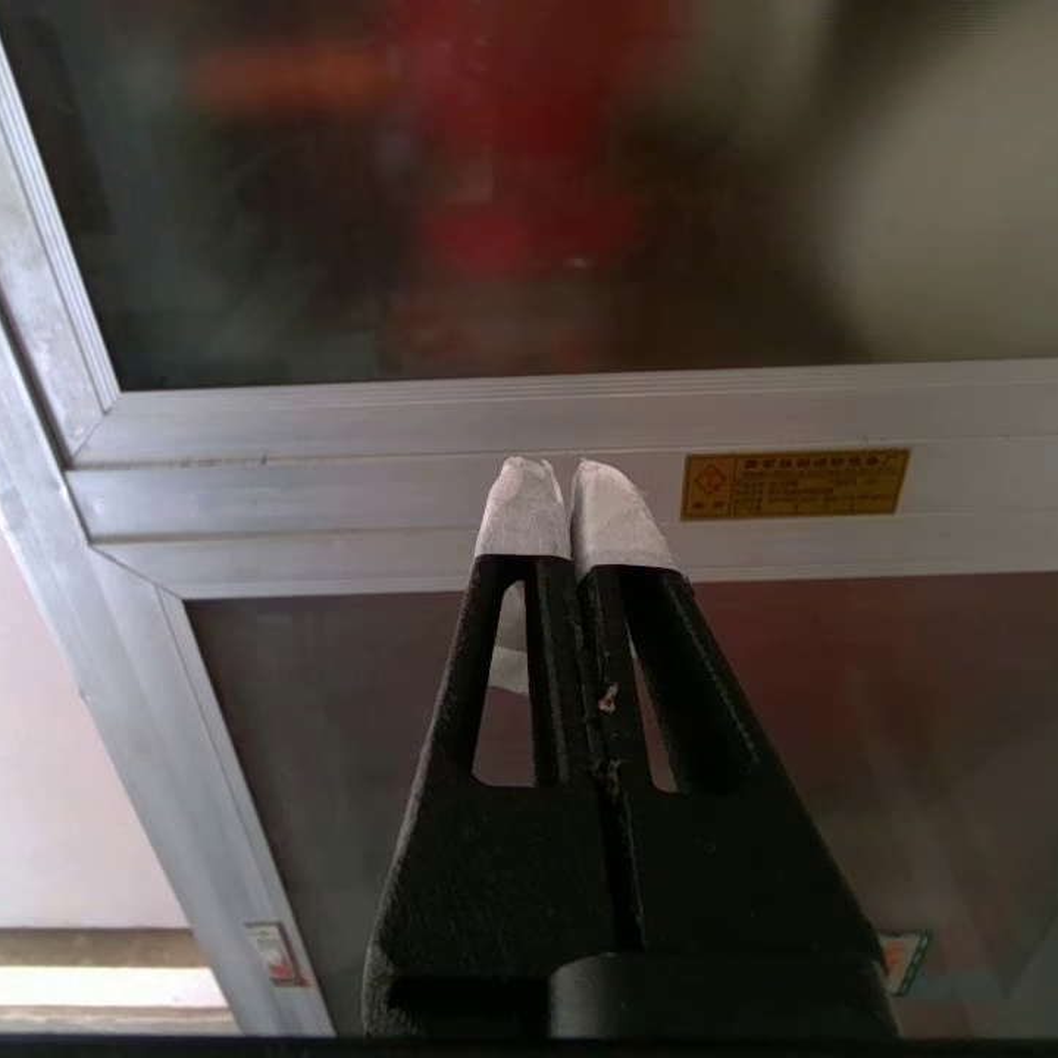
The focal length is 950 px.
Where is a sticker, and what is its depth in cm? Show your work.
Location: (745, 482)
Edge pixels: (684, 487), (903, 481)
Span in pixels = √((903 − 684)² + (487 − 481)²) = 219 px
Real span ≈ 8.9 cm
Depth = focal length × real span ÷ span in pixels = 950 × 8.9 ÷ 219 = 38.6 cm
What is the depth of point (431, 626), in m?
0.455
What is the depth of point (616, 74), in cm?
30.6
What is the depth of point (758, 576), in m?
0.423
